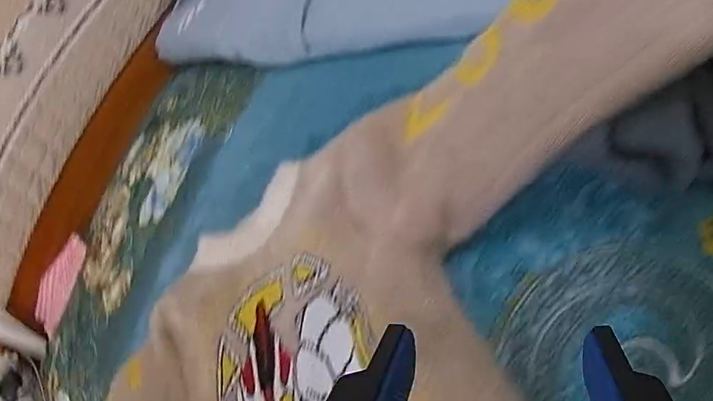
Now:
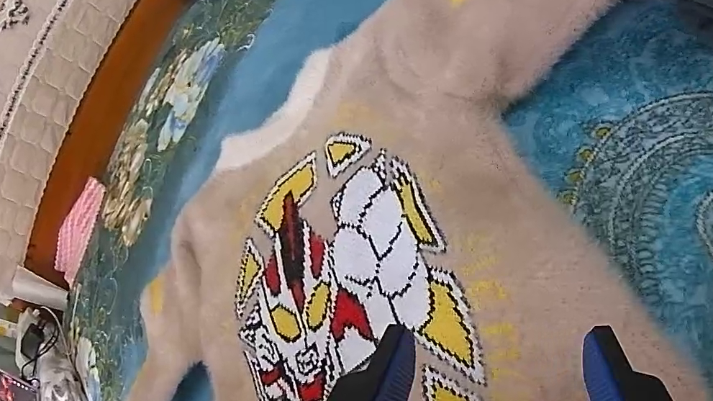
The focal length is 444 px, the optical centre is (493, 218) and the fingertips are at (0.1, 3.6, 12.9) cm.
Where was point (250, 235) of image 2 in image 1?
[224, 334]
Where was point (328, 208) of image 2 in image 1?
[293, 325]
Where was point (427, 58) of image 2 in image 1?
[381, 195]
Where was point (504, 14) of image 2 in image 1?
[446, 169]
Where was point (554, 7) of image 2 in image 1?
[488, 172]
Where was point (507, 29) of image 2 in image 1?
[449, 181]
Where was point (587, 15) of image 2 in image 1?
[517, 180]
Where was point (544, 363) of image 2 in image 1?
out of view
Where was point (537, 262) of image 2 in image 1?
[464, 399]
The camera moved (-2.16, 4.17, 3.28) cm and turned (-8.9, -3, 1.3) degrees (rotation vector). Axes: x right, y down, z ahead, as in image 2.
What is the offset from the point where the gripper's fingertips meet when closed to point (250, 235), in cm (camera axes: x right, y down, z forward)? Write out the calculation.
Same point in image 1: (224, 334)
Lens distortion: too large to triangulate
Depth by eye ≈ 31.0 cm
Right of the camera ≈ -19.1 cm
Down from the camera ≈ 1.3 cm
Offset = (right, down, depth) - fingertips = (-19.1, 1.3, 31.0) - (0.1, 3.6, 12.9) = (-19.2, -2.3, 18.1) cm
Is that point where the fingertips would close? no
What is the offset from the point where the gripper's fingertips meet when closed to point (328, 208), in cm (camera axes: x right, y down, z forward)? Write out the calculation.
Same point in image 1: (293, 325)
Lens distortion: too large to triangulate
Depth by eye ≈ 28.1 cm
Right of the camera ≈ -11.0 cm
Down from the camera ≈ -0.6 cm
Offset = (right, down, depth) - fingertips = (-11.0, -0.6, 28.1) - (0.1, 3.6, 12.9) = (-11.1, -4.2, 15.2) cm
Is that point where the fingertips would close? no
